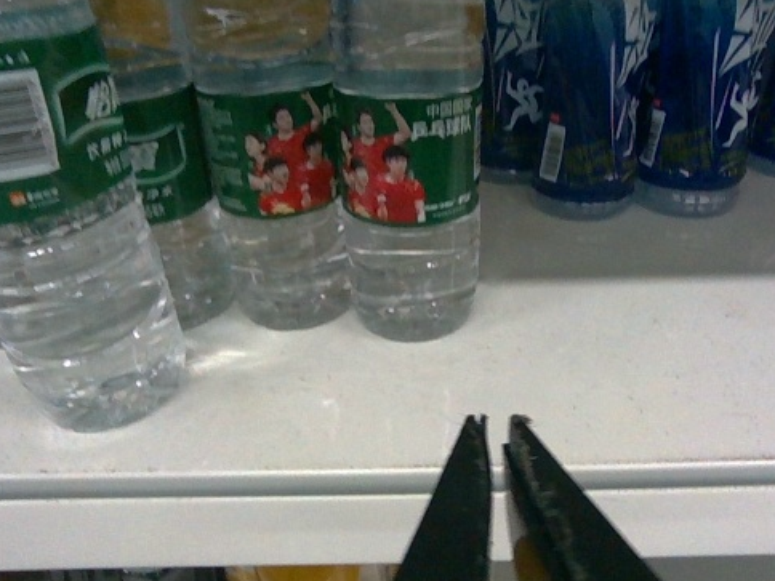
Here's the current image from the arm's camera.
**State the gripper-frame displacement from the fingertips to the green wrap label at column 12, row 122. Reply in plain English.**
To get to the green wrap label at column 12, row 122: 13.1 cm left, 2.1 cm up and 10.7 cm forward.

